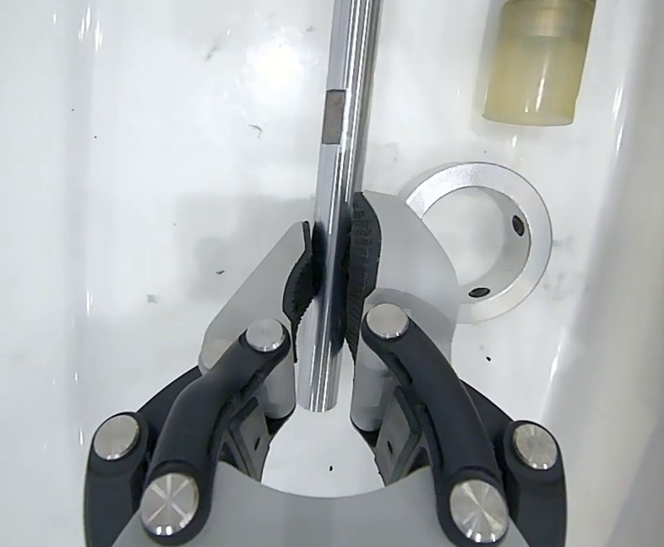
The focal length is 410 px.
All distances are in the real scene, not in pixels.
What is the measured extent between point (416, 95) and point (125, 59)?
8.7 cm

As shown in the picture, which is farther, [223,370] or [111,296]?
[111,296]

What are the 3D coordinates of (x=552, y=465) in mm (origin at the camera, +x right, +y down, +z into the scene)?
(37, 33, 69)

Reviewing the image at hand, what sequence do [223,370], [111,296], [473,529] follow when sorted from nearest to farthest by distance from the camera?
[473,529] < [223,370] < [111,296]

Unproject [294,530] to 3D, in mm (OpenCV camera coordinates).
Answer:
(-6, 37, 61)

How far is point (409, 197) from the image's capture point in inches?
4.90

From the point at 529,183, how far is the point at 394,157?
0.143 feet

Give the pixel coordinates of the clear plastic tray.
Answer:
(34, 135)

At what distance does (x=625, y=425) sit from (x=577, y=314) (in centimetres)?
3.7

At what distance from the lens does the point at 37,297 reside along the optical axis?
134mm

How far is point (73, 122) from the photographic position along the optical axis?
11.9cm

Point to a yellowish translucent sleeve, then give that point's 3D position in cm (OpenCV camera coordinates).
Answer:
(538, 37), at (5.3, -6.1, 9.6)

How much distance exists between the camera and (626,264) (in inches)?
4.98

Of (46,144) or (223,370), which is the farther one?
(46,144)

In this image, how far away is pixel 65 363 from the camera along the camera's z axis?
141 millimetres

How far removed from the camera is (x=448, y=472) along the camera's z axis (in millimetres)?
64

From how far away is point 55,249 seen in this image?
0.426 feet

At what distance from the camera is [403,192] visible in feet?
0.413
